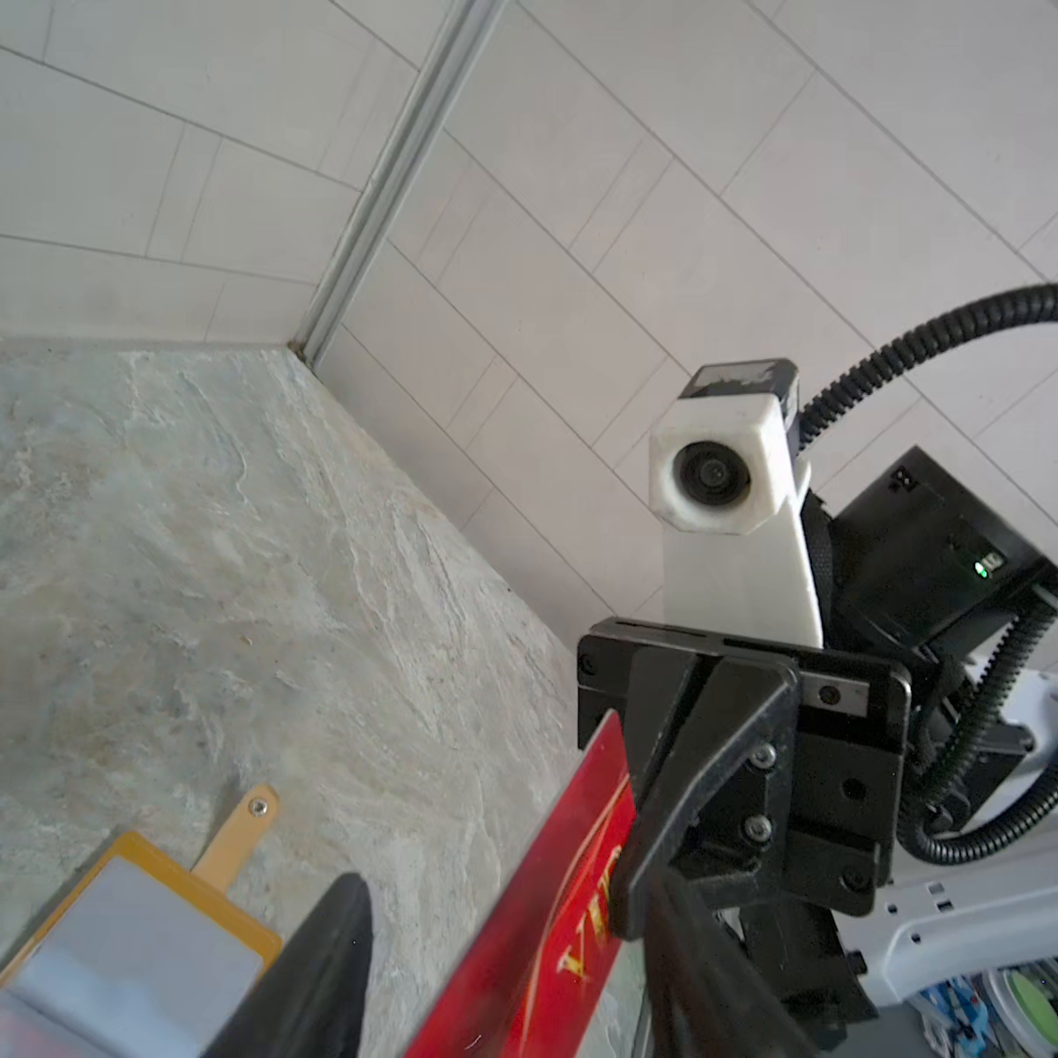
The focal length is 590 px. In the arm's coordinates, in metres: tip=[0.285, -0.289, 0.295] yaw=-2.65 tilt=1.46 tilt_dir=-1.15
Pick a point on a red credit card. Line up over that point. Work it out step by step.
Red credit card: pixel (520, 997)
Going straight down, the gripper lands at: (466, 932)
Gap right in the image ≈ 0.012 m
Gap up in the image ≈ -0.005 m
Image right, in the arm's axes = (cos(yaw), sin(yaw)) = (cos(-2.65), sin(-2.65)) = (-0.882, -0.472)
Image up, in the arm's axes = (-sin(yaw), cos(yaw)) = (0.472, -0.882)
Move = gap right × image right + gap up × image up = 0.012 × (-0.882, -0.472) + (-0.005) × (0.472, -0.882) = (-0.013, -0.001) m
Target = tip + move = (0.285, -0.289) + (-0.013, -0.001) = (0.272, -0.290) m
Distance to move = √((-0.013)² + (-0.001)²) = 0.013 m
Lined up to begin with (within 0.02 m)? 0.013 < 0.02, so yes
